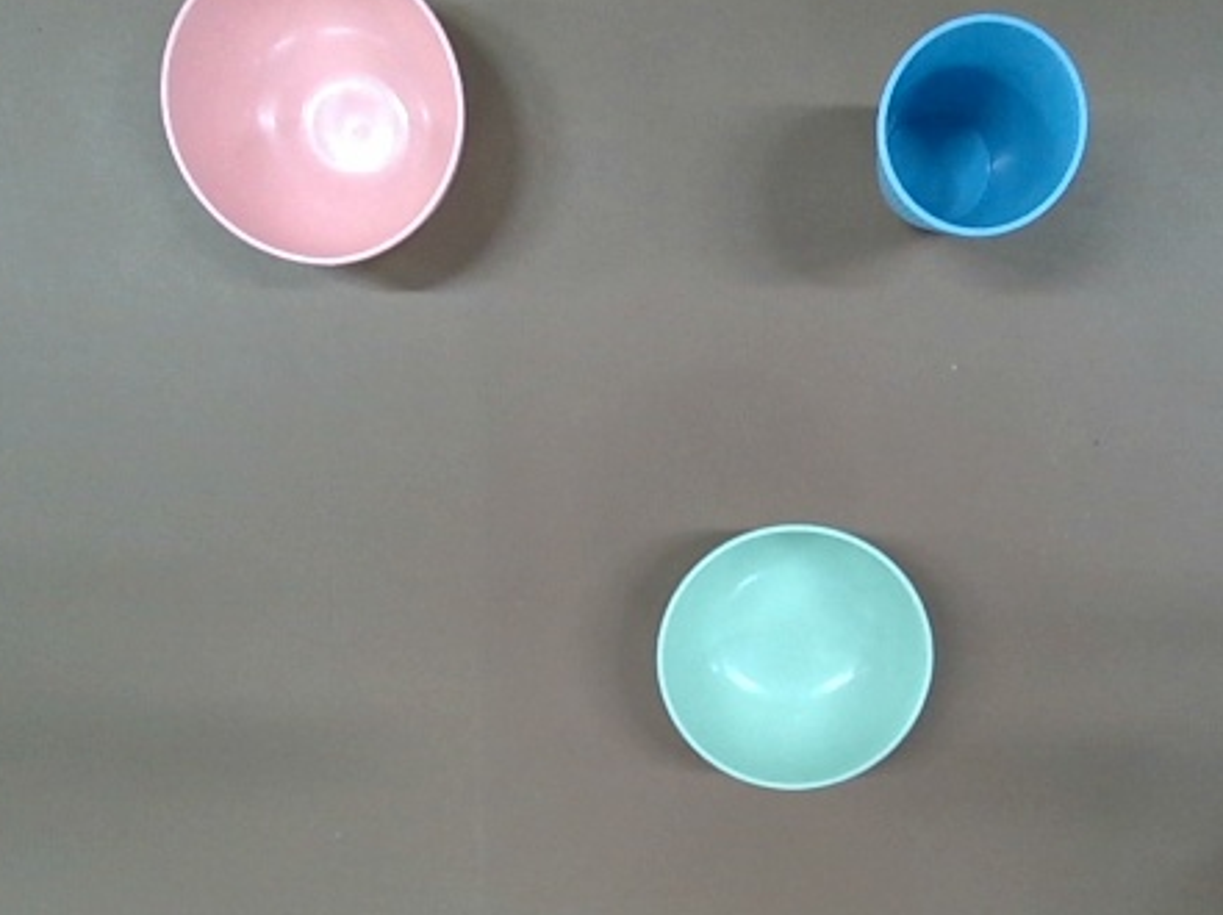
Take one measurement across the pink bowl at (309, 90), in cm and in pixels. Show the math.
Real size ≈ 13.2 cm
Edge pixels: (162, 101), (461, 101)
Size in pixels = 461 - 162 = 299 px
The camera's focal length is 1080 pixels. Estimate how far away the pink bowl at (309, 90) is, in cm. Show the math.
Distance = focal length × real size / size in pixels = 1080 × 13.2 / 299 = 47.7 cm
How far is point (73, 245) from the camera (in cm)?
53.8
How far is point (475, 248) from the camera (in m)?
0.537
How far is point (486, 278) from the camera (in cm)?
54.1
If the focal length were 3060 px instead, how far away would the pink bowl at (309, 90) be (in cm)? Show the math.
Distance = focal length × real size / size in pixels = 3060 × 13.2 / 299 = 135.1 cm
